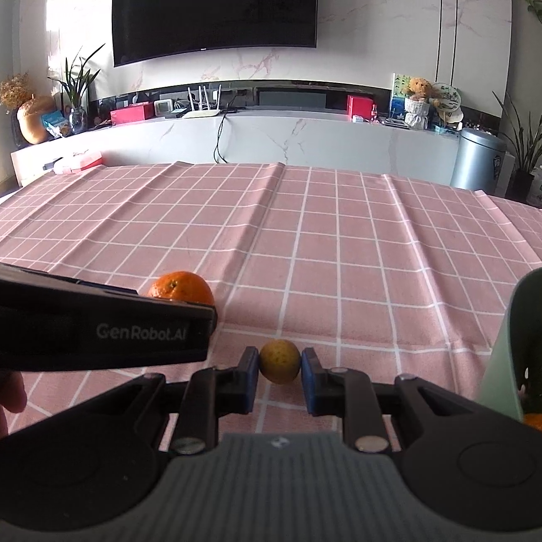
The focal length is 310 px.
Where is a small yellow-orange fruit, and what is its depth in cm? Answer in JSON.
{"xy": [280, 361], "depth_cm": 13.7}
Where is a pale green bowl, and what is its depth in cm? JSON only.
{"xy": [535, 317], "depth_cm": 13.6}
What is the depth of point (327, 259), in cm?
27.0
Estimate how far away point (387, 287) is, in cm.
24.1
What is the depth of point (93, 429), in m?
0.06
